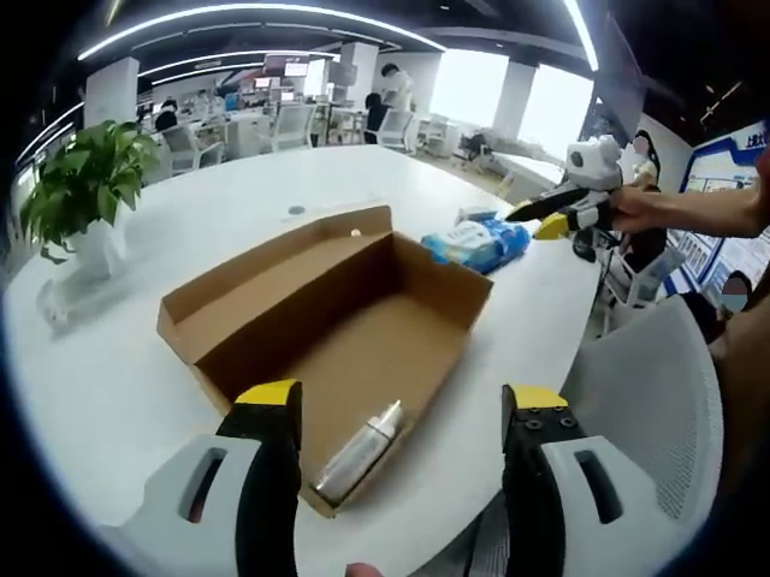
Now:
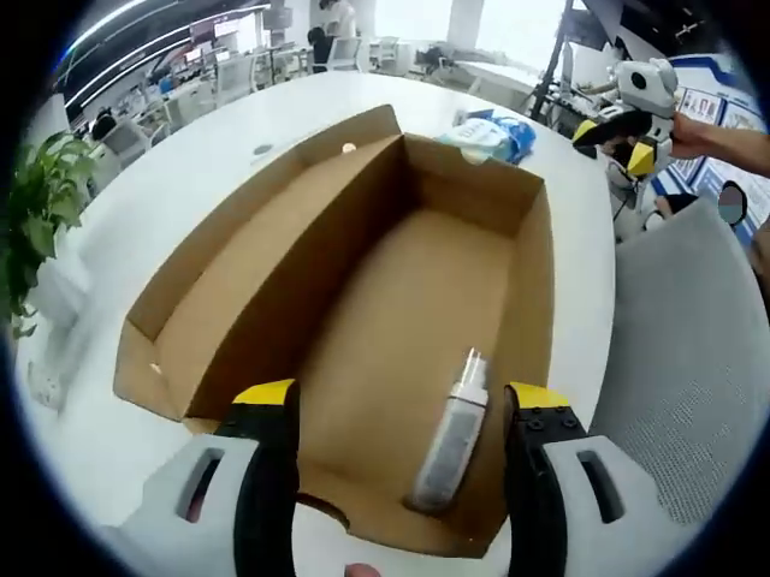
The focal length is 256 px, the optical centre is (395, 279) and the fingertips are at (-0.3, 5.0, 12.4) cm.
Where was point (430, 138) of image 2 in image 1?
[413, 239]
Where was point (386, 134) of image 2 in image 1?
[382, 229]
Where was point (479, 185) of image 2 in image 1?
[445, 282]
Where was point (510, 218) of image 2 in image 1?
[466, 311]
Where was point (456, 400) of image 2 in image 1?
[370, 428]
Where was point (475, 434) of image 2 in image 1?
[375, 454]
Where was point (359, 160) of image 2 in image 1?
[354, 246]
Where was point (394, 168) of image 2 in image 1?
[382, 257]
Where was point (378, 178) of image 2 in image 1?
[367, 262]
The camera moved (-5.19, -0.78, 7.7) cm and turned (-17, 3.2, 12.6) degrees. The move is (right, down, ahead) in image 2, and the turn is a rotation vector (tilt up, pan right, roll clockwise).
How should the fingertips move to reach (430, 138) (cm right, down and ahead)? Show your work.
In image 1: (413, 239)
Lens distortion: too large to triangulate
Depth by eye ≈ 22.3 cm
Right of the camera ≈ 3.4 cm
Down from the camera ≈ -13.8 cm
Offset = (right, down, depth) - fingertips = (3.4, -13.8, 22.3) - (-0.3, 5.0, 12.4) = (3.7, -18.8, 9.9) cm
Is that point where the fingertips would close? no
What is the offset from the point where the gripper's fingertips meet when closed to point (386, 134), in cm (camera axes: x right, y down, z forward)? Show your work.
In image 1: (382, 229)
Lens distortion: noticeable, but triangulation still works here
Without the rotation = (382, 229) rotated by (17, -3.2, -12.6) degrees = (345, 149)
Shift in x = 345 - 386 = -41 px
Pixels from centre = 345 - 395 = -50 px
Depth = (focal length · move right - pixels from centre · move ahead) / shift = (256 · (-5.19) - (-50) · 7.7) / (-41) = (-1328.64 - (-385)) / (-41) = -943.64 / (-41) = 23.0 cm
Right of the camera ≈ -0.9 cm
Down from the camera ≈ -14.8 cm
Offset = (right, down, depth) - fingertips = (-0.9, -14.8, 23.0) - (-0.3, 5.0, 12.4) = (-0.6, -19.8, 10.6) cm
Is that point where the fingertips would close? no
